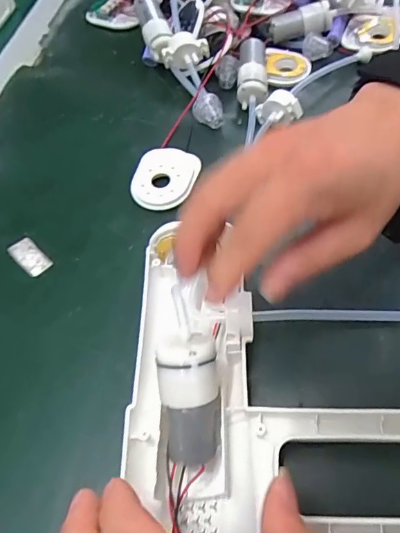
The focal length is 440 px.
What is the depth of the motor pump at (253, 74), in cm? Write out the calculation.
Opposite edges: (248, 38), (248, 108)
Real size ≈ 6.4 cm
Size in pixels = 108 − 38 = 70 px
Distance = focal length × real size / size in pixels = 440 × 6.4 / 70 = 40.2 cm
